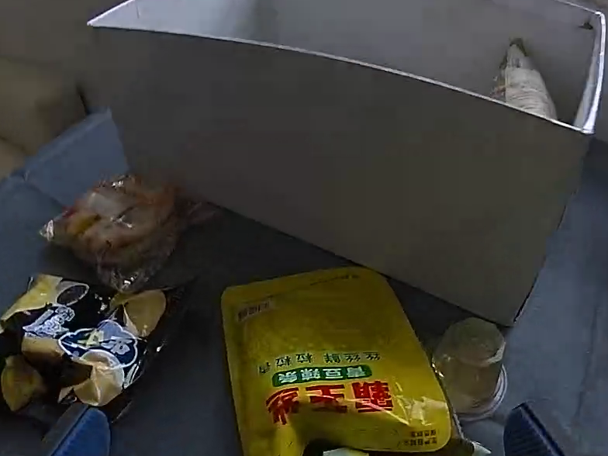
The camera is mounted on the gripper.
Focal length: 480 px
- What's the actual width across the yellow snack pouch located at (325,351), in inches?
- 3.2 in.
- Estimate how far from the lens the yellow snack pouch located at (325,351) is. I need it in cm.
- 19.4 cm.
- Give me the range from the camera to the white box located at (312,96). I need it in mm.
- 201 mm.
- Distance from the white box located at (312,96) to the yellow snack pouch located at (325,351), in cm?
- 11.1 cm.
